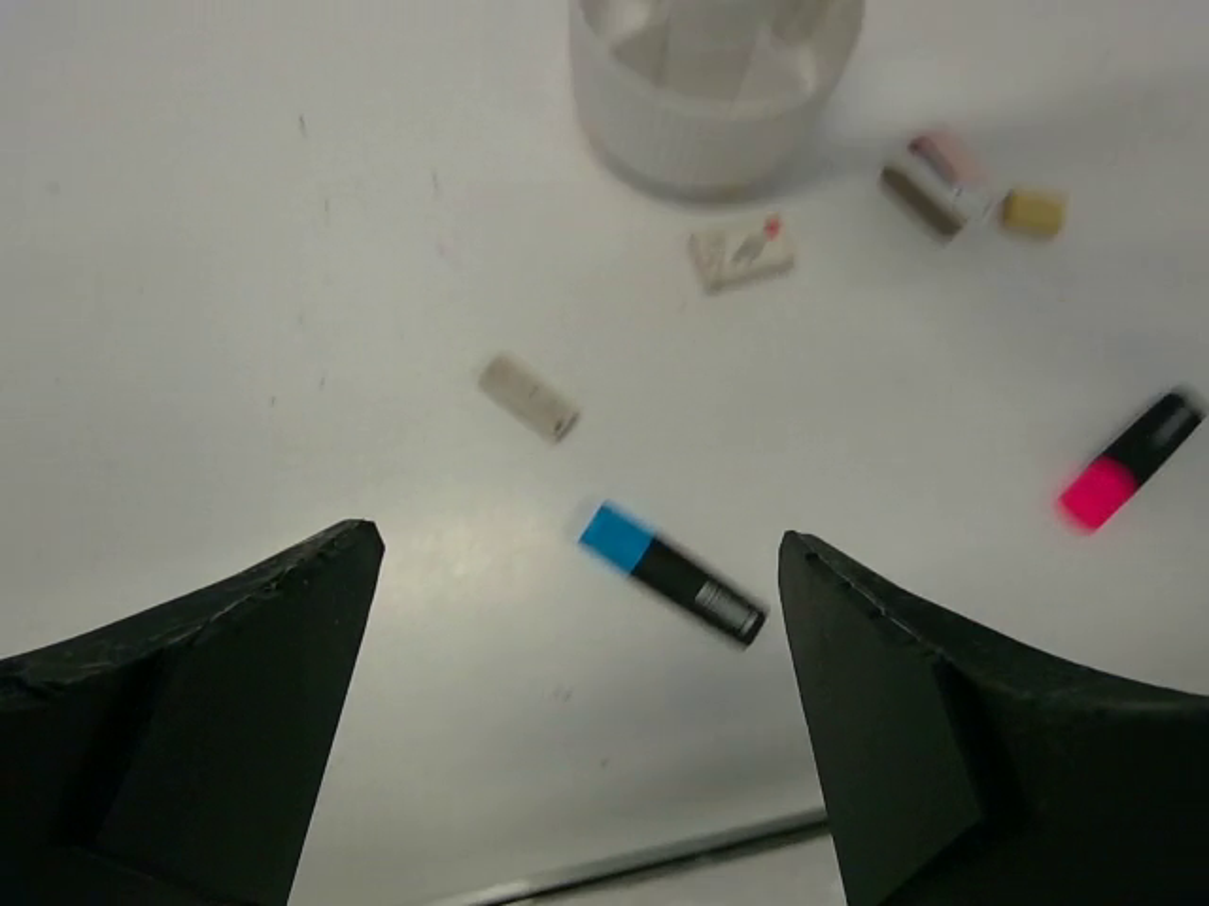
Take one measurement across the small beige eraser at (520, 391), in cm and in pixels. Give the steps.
Physical size ≈ 5.7 cm
Opposite edges: (487, 366), (569, 429)
Size in the image = √((569 - 487)² + (429 - 366)²) = 103 px
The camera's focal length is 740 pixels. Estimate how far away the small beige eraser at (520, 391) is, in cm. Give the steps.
Depth = focal length · physical size / size in the image = 740 · 5.7 / 103 = 41.0 cm
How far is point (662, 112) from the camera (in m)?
0.356
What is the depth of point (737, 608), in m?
0.384
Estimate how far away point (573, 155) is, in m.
0.440
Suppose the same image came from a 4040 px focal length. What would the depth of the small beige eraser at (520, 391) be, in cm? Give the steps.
Depth = focal length · physical size / size in the image = 4040 · 5.7 / 103 = 223.6 cm
